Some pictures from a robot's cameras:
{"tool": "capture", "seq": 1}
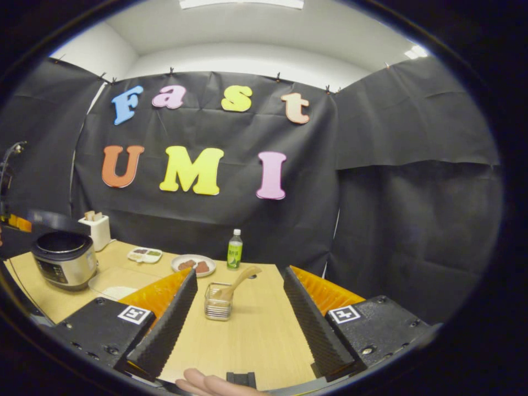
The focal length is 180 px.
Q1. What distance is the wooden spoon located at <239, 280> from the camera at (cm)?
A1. 42.8

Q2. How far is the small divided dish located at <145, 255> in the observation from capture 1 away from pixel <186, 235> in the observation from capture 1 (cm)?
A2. 29.5

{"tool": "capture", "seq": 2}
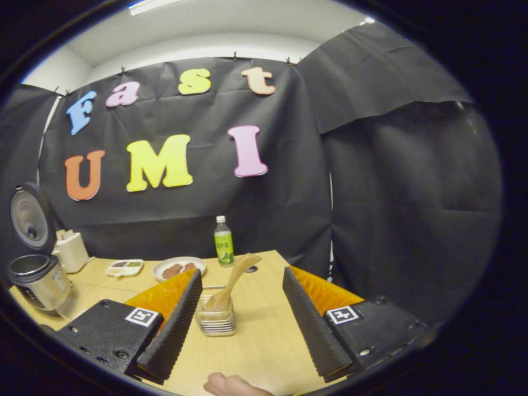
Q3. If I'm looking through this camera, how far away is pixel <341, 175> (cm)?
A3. 88.1

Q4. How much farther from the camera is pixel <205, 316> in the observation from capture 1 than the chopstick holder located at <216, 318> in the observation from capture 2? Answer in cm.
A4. 12.8

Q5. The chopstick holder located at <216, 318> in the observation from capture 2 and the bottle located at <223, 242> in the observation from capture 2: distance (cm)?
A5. 37.0

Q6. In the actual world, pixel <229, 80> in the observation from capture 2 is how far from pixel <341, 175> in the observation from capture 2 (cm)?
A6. 93.3

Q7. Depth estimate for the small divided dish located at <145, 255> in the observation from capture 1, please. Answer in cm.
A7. 66.5

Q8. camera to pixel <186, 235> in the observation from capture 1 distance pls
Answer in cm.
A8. 93.0

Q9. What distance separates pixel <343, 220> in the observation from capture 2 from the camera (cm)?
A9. 89.1

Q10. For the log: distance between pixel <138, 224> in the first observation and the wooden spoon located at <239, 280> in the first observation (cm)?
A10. 80.6

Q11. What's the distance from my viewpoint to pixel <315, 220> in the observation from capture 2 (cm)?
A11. 93.5

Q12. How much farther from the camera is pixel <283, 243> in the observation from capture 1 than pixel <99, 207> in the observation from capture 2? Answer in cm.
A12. 39.6

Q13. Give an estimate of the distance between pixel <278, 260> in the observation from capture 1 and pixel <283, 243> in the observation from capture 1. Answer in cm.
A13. 11.8

